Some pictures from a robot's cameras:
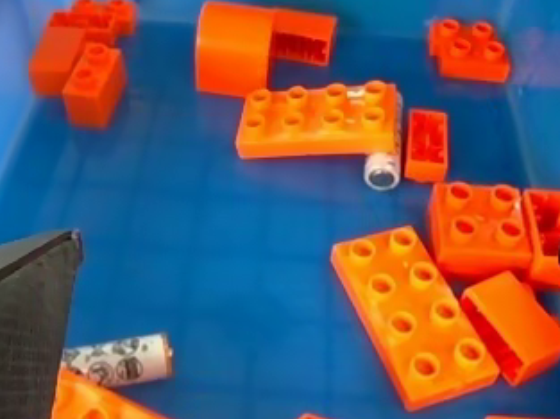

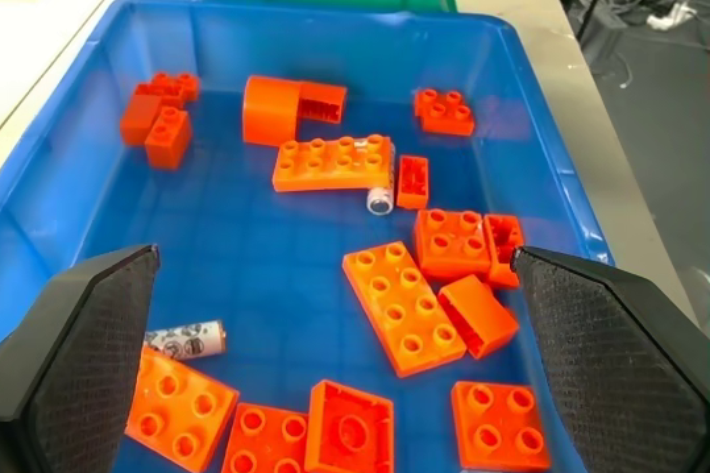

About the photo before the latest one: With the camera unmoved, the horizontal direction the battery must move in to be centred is right.
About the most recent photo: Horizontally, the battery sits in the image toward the left.
